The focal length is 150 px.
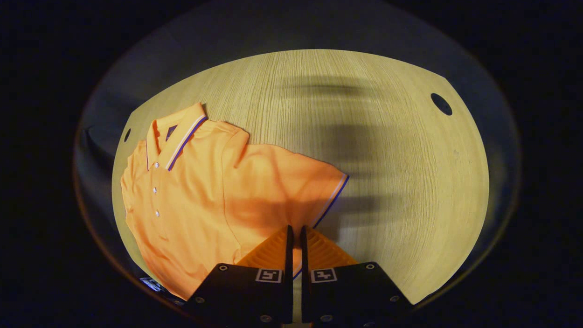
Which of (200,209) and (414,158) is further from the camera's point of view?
(200,209)

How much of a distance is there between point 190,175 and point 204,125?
79 millimetres

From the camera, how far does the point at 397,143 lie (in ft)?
0.427

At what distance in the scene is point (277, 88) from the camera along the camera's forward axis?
172 millimetres

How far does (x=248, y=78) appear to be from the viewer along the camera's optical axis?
191 millimetres

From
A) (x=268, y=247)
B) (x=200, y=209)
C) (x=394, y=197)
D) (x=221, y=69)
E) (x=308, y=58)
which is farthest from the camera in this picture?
(x=221, y=69)

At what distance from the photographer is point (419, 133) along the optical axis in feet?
0.419

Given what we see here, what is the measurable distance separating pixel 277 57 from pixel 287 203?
260mm

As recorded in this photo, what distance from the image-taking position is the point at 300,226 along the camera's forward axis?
12.7cm

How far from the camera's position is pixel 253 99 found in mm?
175

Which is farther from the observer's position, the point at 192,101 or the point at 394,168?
the point at 192,101

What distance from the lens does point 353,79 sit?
16.2 centimetres

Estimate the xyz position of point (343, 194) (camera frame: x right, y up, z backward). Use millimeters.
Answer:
(48, -32, -129)

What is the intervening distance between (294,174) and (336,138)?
0.058 meters

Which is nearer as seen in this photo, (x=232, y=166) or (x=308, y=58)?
(x=232, y=166)

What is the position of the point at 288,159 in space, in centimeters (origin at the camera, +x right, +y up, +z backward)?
(-0.2, 0.5, -14.3)

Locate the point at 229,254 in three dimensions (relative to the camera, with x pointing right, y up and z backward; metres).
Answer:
(-0.070, -0.113, -0.127)

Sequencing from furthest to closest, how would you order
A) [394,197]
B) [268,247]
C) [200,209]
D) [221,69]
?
[221,69] > [200,209] > [394,197] > [268,247]

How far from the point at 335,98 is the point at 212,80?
22.2 centimetres

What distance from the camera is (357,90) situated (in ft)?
0.511

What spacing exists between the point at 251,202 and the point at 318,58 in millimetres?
255

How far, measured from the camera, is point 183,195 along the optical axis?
0.513ft

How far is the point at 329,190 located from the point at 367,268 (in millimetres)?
84
